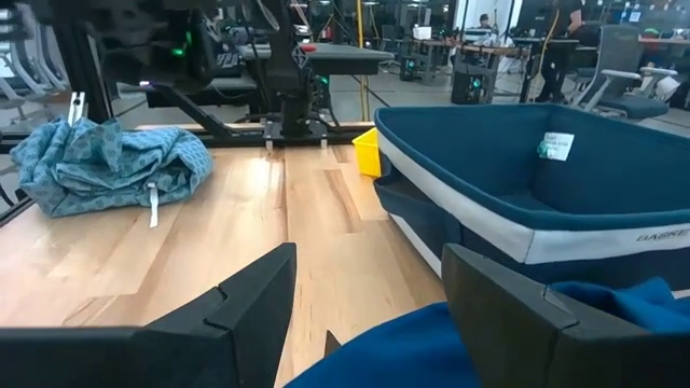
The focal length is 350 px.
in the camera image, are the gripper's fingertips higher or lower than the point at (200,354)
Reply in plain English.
The gripper's fingertips are higher in the camera image.
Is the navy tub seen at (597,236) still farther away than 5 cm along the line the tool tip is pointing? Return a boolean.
true
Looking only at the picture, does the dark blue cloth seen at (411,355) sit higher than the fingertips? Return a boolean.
False.
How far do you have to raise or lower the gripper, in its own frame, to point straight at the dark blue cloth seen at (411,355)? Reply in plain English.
Around 5.3 cm down, I think.
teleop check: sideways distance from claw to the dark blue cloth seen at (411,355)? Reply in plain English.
1.7 cm right to line up with the dark blue cloth seen at (411,355).
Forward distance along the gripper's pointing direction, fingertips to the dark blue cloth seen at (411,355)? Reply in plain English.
Looks like 1.2 cm.
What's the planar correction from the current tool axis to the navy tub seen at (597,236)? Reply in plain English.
In the gripper's own frame, pointing the fingers straight at the navy tub seen at (597,236) calls for a shift of 13.8 cm right and 3.7 cm down.
